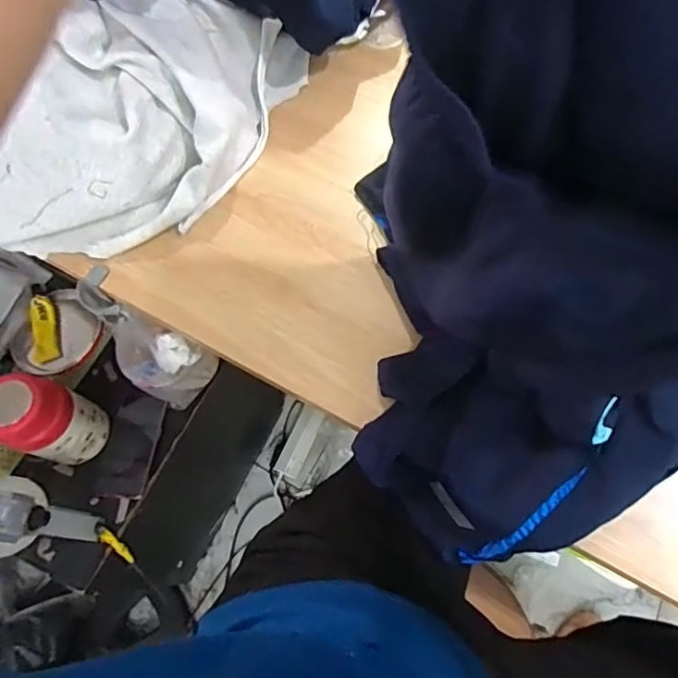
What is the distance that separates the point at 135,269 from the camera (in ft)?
2.02

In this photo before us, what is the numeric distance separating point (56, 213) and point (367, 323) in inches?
14.45

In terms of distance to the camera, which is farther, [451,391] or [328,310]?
[328,310]

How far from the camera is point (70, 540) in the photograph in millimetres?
859

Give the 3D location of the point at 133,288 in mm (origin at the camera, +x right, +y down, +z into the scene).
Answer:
(-228, -58, 616)

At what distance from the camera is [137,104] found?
578mm

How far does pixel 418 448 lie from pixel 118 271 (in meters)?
0.39

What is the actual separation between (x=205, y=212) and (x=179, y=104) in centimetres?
11.9

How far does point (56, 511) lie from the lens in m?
0.85

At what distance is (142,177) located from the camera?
598mm

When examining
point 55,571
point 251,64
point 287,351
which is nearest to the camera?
point 287,351

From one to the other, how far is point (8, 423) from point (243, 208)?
414mm

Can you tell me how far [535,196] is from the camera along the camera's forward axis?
232 mm

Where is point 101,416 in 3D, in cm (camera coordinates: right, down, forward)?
(-37.5, 12.2, 89.2)

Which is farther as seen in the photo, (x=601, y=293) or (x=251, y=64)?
(x=251, y=64)

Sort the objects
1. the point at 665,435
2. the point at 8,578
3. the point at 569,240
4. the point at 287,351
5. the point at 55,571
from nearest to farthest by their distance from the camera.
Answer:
the point at 569,240 → the point at 665,435 → the point at 287,351 → the point at 55,571 → the point at 8,578

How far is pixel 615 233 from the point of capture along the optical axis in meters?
0.24

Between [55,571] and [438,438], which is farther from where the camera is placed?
[55,571]

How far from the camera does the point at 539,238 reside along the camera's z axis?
0.25 metres

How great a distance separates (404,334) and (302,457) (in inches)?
31.45

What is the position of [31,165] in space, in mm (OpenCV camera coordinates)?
(-336, -193, 607)

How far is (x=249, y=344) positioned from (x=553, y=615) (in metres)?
0.98

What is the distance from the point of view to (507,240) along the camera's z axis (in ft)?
0.89
